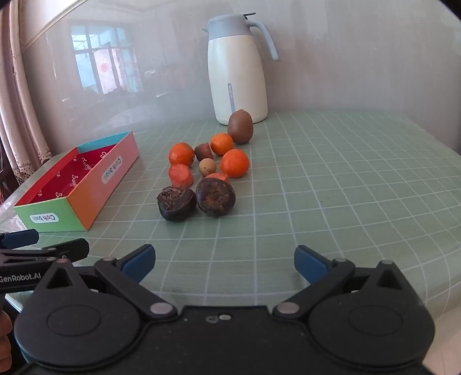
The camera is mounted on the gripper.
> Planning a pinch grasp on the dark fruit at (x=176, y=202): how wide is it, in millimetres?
Roughly 43 mm.
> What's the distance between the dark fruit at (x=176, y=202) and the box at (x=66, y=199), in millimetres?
Roughly 142 mm.
